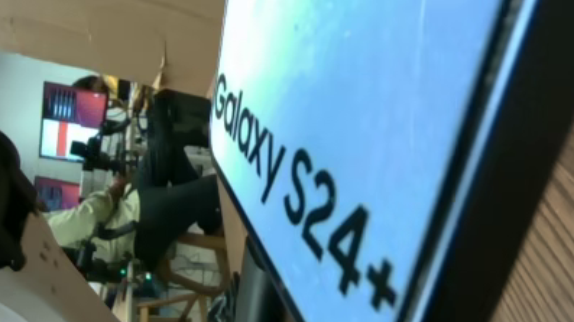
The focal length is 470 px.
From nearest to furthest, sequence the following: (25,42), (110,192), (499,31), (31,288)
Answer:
1. (499,31)
2. (31,288)
3. (25,42)
4. (110,192)

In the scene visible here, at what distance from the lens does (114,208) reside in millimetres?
1939

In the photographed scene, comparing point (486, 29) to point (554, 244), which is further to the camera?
point (554, 244)

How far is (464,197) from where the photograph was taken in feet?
0.11

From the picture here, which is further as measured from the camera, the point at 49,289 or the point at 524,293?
the point at 49,289

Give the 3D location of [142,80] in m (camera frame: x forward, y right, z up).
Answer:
(0.840, -0.261, 0.145)

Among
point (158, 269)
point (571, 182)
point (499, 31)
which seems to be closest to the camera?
point (499, 31)

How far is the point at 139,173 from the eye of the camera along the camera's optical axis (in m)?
2.16

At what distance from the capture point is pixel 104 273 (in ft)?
5.63

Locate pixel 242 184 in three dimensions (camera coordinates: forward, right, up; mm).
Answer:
(76, -7, -4)

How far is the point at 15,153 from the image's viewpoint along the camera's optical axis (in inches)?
11.67

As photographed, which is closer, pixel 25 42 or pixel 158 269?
pixel 25 42

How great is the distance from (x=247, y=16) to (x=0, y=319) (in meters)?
0.31

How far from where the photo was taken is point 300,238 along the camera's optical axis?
0.06 m

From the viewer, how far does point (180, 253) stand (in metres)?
2.10

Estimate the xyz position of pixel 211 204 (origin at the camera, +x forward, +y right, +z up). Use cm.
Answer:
(196.0, -31.8, -18.4)

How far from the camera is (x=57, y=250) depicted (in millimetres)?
318

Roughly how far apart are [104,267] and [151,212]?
0.27m

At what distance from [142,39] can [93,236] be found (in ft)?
3.90

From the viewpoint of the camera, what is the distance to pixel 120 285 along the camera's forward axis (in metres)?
1.75

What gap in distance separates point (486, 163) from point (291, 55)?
35 mm

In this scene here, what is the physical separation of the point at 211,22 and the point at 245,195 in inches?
30.21
